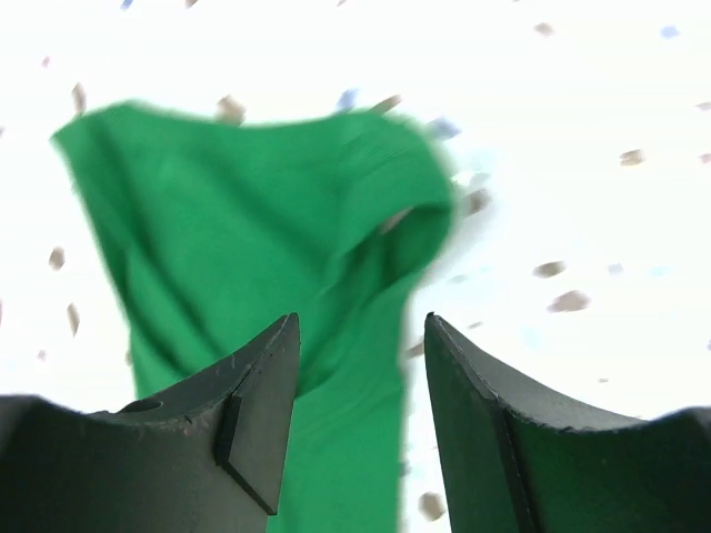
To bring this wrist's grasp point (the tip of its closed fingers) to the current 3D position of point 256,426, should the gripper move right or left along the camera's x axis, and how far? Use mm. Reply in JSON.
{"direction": "left", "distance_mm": 21}

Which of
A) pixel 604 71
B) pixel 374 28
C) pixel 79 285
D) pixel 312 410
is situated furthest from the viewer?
pixel 79 285

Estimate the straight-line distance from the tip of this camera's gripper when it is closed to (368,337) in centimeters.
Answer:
9.7

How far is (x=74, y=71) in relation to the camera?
0.281m

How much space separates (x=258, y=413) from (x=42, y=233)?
30.5 centimetres

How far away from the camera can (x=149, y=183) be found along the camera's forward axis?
0.270 metres

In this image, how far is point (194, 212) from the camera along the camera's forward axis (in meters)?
0.266

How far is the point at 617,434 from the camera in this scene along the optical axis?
4.1 cm

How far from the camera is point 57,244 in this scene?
30.7cm

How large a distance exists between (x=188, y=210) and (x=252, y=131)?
0.208ft

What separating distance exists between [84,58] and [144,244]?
12.6cm

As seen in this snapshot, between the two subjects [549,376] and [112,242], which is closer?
[549,376]

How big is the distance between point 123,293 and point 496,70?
0.258 m

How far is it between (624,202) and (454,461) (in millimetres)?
178

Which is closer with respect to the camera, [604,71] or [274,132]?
[604,71]

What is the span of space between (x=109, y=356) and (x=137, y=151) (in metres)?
0.149

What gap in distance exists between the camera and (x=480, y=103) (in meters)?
0.225

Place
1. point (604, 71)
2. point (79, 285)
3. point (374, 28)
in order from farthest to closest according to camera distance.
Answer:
point (79, 285) → point (374, 28) → point (604, 71)

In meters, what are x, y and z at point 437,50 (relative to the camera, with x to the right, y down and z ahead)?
(0.038, -0.116, 0.225)

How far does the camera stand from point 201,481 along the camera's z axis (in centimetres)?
6.2

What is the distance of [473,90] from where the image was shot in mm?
224

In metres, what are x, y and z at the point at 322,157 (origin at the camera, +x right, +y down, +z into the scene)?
(-0.023, -0.064, 0.241)

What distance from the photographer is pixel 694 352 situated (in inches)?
8.60

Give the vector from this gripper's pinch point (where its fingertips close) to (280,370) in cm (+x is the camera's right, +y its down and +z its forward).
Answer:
(-2.1, 0.7, -3.5)

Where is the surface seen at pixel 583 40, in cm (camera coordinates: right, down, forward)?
(10.6, -11.2, 20.9)

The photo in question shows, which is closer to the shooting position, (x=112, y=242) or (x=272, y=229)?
(x=272, y=229)

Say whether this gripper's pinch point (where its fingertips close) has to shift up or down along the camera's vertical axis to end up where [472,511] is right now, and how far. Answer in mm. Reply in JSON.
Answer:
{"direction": "down", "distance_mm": 28}
